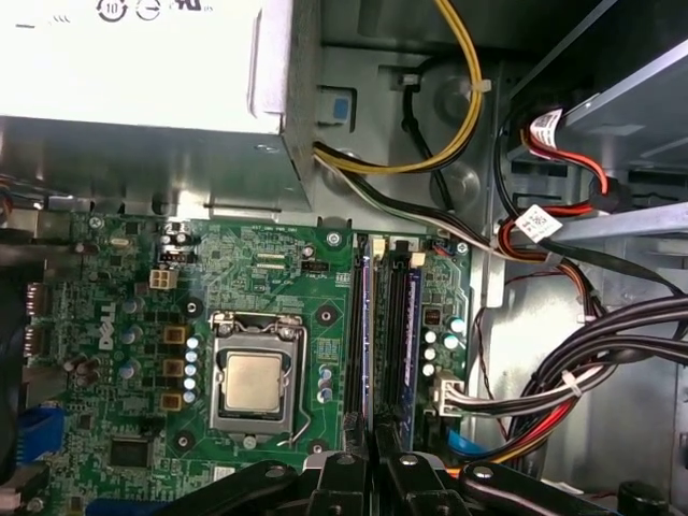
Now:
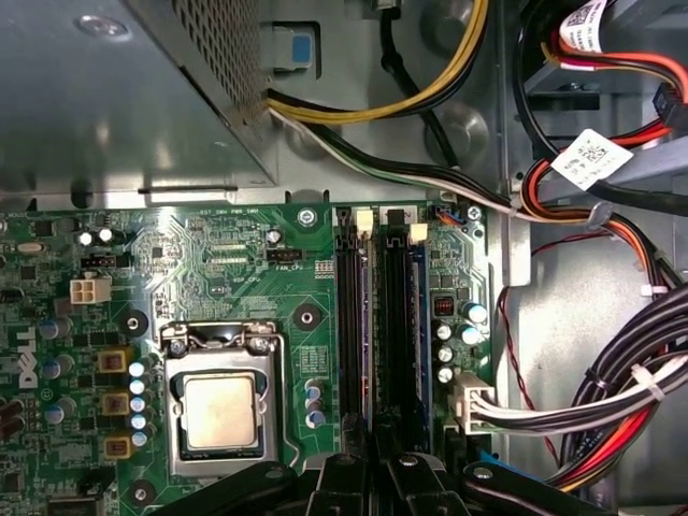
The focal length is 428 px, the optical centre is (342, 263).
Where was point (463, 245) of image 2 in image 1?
[452, 272]
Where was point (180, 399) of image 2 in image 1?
[222, 369]
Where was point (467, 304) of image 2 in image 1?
[450, 317]
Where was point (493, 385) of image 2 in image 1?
[465, 380]
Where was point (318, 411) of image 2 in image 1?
[328, 388]
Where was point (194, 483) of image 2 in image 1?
[225, 436]
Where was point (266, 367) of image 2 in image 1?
[291, 350]
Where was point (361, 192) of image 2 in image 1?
[376, 223]
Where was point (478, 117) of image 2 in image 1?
[473, 173]
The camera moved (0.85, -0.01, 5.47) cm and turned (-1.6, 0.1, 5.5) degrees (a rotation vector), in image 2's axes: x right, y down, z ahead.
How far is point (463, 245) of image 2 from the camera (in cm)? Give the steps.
Match in image 1: (452, 272)
Lens distortion: small
Corrected for the turn = (452, 272) rotated by (1.6, -0.1, -5.5) degrees = (451, 250)
Disparity in x = 451 - 463 = -12 px
Pixels from centre = 451 - 342 = 109 px
Depth = (focal length * move right - pixels from centre * move ahead) / disparity = (428 * 0.85 - 109 * 5.47) / (-12) = (363.8 - 596.23) / (-12) = -232.43 / (-12) = 19.4 cm
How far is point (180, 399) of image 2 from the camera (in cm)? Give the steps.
Match in image 1: (222, 369)
Lens distortion: small
Corrected for the turn = (222, 369) rotated by (1.6, -0.1, -5.5) degrees = (232, 367)
Disparity in x = 232 - 180 = 52 px
Pixels from centre = 232 - 342 = -110 px
Depth = (focal length * move right - pixels from centre * move ahead) / disparity = (428 * 0.85 - (-110) * 5.47) / 52 = (363.8 - (-601.7)) / 52 = 965.5 / 52 = 18.6 cm
